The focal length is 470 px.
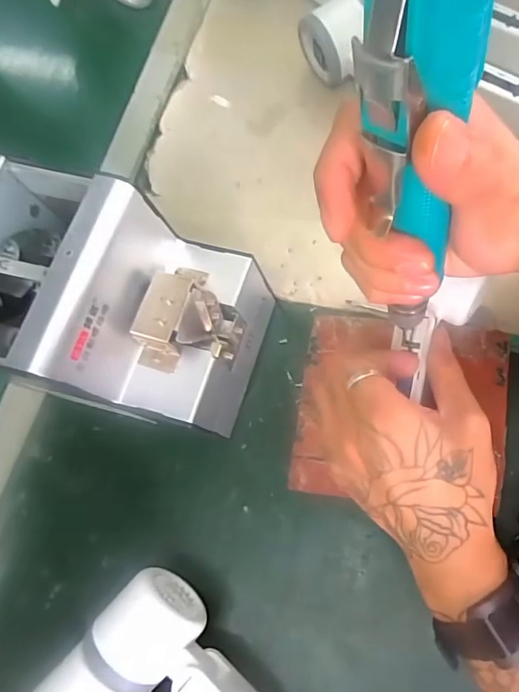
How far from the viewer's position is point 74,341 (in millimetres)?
295

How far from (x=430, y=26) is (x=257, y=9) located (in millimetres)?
484

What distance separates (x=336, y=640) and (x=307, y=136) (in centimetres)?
42.6

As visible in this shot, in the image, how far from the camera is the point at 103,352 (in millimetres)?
343

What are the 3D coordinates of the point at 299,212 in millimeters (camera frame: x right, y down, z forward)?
(45, -117, 434)

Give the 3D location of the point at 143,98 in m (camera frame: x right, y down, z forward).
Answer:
(-0.102, -0.247, 0.536)

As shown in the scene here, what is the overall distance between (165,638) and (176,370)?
0.168 m

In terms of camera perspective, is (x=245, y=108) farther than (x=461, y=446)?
Yes

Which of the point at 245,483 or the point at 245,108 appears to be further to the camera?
the point at 245,108

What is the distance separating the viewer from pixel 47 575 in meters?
0.392

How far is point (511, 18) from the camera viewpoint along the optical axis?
1.271ft

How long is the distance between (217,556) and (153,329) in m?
0.175

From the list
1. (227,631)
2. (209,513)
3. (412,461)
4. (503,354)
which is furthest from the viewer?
(209,513)

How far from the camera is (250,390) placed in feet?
1.290

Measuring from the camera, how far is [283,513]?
0.358 m

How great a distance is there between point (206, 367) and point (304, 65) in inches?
13.35

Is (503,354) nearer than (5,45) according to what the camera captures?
Yes

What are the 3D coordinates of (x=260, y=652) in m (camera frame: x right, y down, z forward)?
(0.007, 0.215, 0.328)

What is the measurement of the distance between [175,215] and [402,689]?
424 mm

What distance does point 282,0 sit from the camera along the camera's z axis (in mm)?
524

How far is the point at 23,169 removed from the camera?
1.102ft

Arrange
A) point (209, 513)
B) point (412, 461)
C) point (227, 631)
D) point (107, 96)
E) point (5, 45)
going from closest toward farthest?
point (412, 461)
point (227, 631)
point (209, 513)
point (5, 45)
point (107, 96)

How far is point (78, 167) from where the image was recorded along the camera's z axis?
88.17 inches
